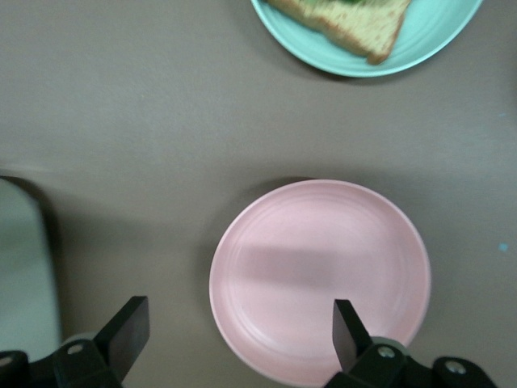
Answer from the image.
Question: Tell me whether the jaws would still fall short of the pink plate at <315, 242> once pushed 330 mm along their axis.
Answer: no

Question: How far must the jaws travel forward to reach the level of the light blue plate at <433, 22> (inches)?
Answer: 4.6 in

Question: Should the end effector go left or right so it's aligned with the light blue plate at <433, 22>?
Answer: right

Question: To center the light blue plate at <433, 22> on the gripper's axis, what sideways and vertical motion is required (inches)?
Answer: 6.1 in right, then 7.9 in up

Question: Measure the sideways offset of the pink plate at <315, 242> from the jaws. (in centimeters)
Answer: 6.2 cm right

